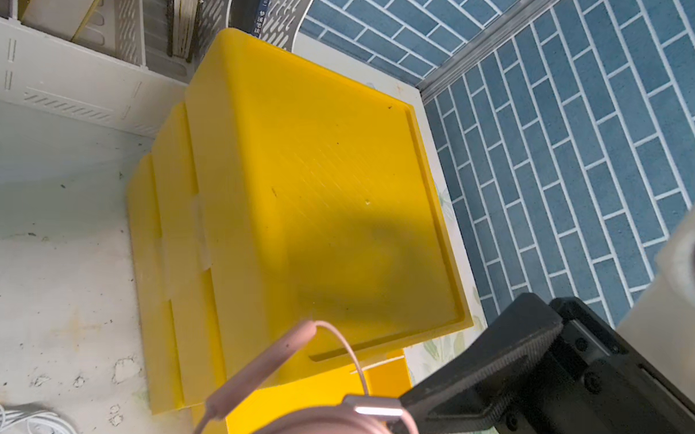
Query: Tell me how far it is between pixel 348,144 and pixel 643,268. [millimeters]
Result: roughly 600 mm
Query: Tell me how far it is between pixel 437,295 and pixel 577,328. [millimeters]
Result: roughly 145 mm
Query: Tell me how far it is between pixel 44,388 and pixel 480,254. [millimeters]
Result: roughly 730 mm
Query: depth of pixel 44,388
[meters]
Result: roughly 0.316 m
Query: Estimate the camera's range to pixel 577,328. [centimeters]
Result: roughly 15.4 cm
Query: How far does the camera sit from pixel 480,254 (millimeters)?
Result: roughly 821 mm
